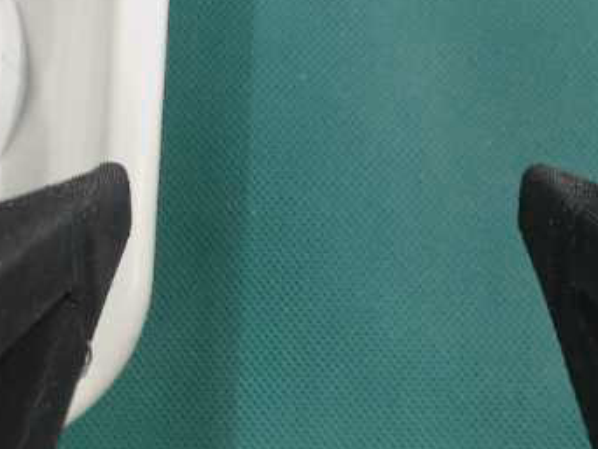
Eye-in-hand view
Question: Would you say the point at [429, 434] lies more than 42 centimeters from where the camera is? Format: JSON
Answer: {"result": false}

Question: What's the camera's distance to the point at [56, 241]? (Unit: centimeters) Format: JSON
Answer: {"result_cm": 13}

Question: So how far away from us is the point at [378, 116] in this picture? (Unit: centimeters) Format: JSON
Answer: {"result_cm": 24}

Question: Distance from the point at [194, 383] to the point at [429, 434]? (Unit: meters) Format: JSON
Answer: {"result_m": 0.05}

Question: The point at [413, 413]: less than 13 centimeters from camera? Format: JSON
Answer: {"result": false}

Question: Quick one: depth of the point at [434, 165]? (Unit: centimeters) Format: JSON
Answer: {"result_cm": 24}

